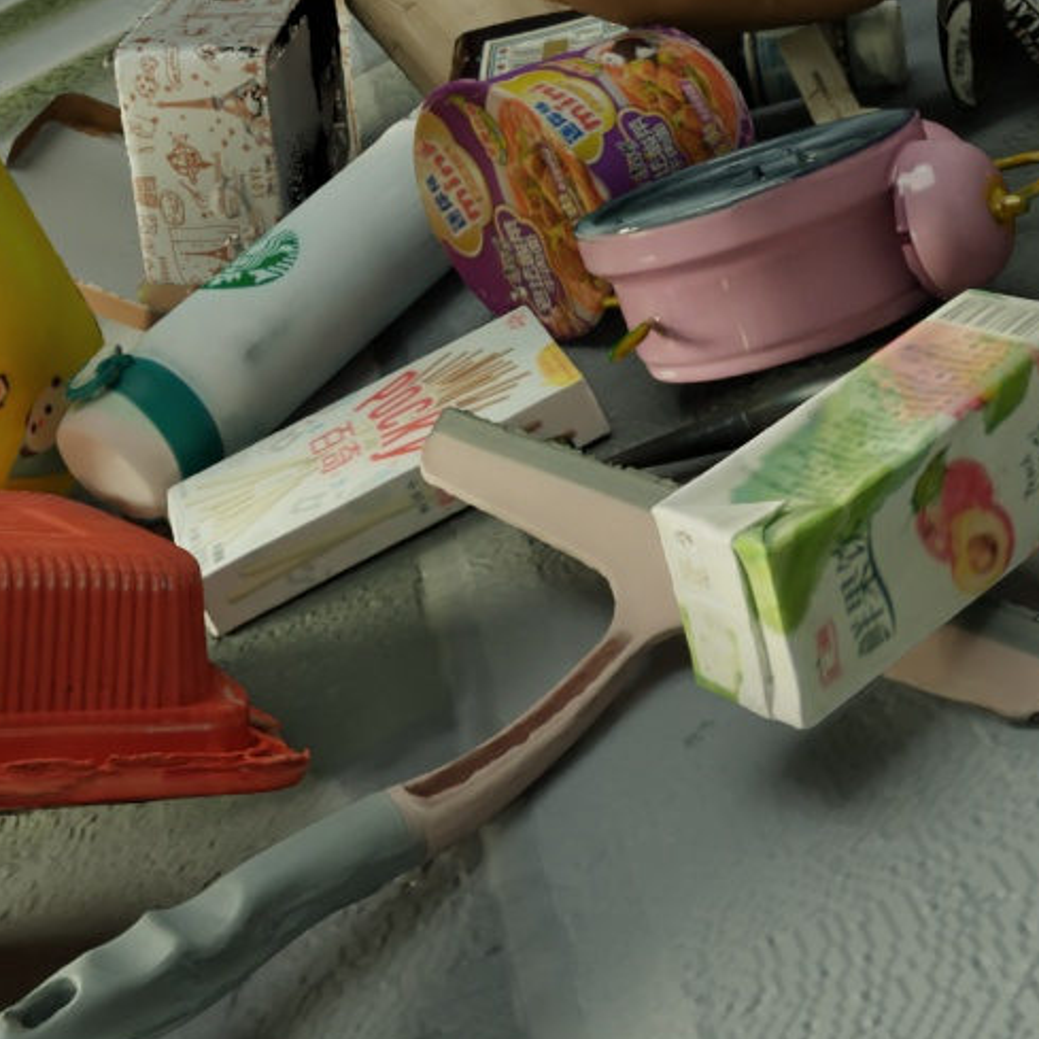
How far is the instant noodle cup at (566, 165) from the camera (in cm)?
76.4
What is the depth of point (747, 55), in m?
0.83
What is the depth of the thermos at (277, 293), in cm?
82.0
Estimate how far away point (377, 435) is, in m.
0.69
